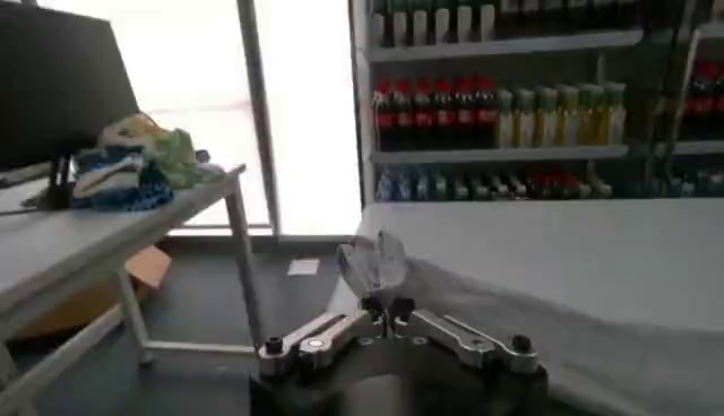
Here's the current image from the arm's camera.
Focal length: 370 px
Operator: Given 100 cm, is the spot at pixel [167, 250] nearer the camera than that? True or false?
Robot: false
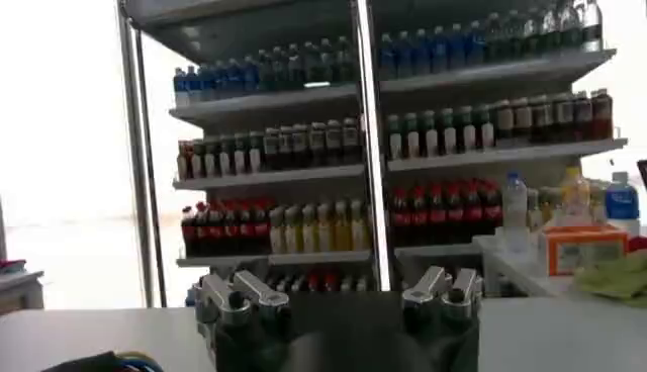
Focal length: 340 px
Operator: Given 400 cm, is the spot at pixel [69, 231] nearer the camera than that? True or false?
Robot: true
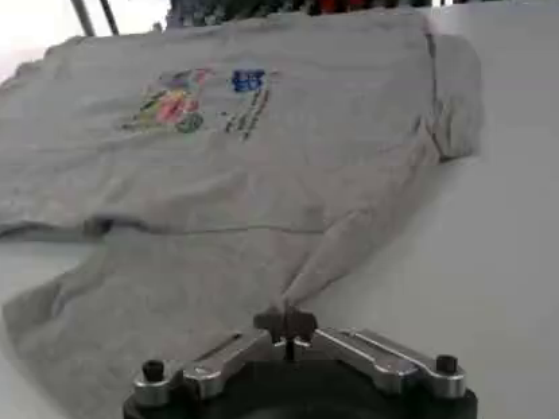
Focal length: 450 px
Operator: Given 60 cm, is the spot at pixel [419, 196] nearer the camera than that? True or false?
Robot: true
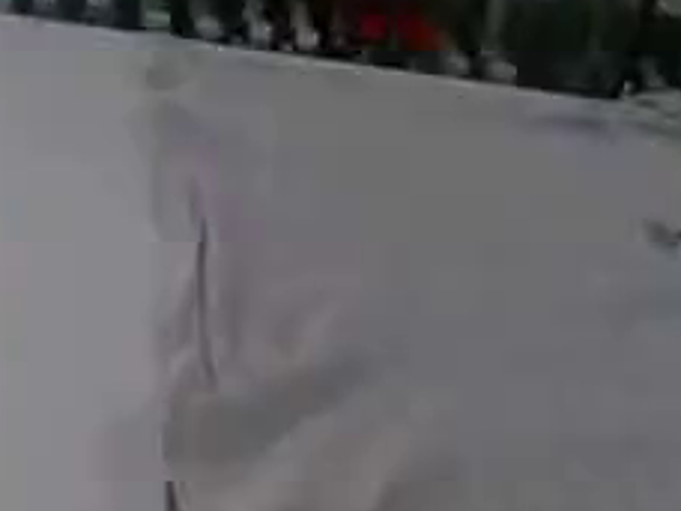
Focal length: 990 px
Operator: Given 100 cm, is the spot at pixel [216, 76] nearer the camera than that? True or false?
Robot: true
